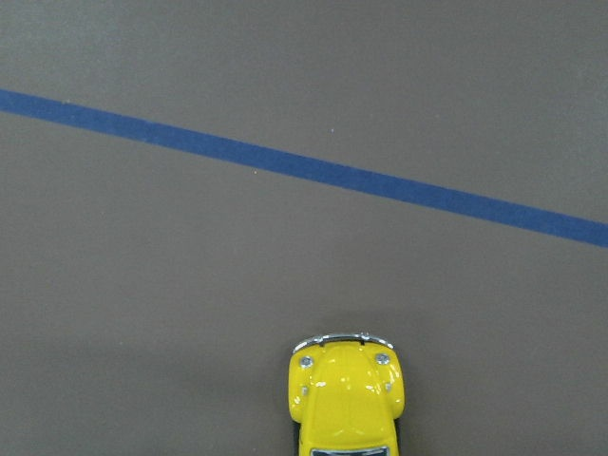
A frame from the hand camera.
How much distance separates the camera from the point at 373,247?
20cm

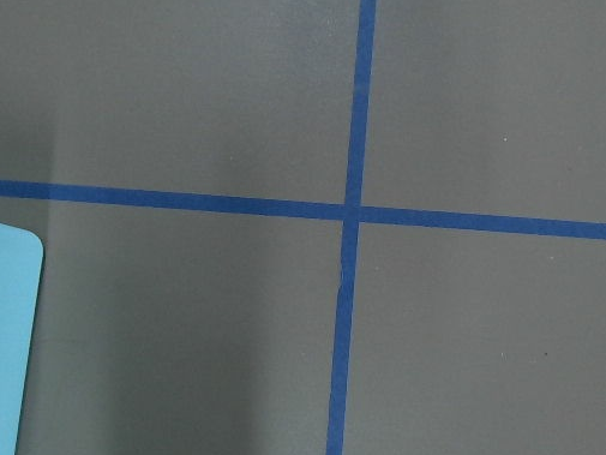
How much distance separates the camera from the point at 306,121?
35cm

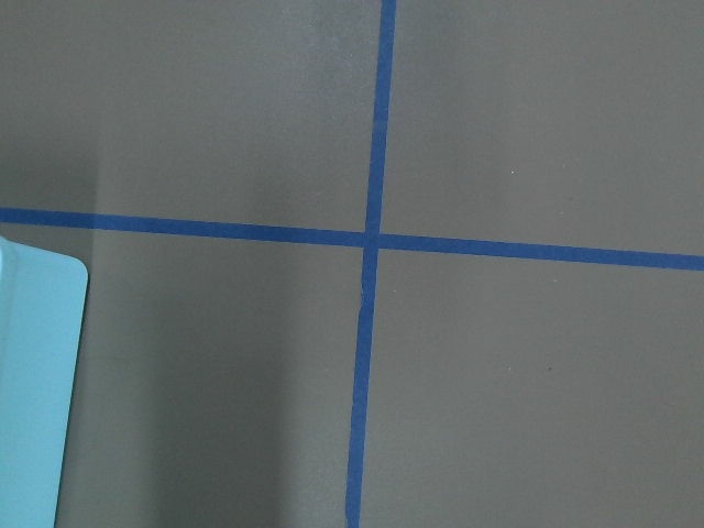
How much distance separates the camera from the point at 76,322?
33cm

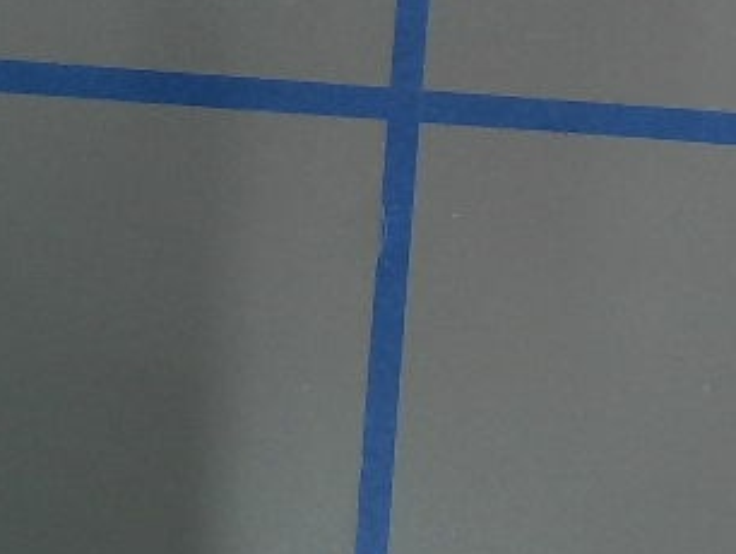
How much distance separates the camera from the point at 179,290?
34cm

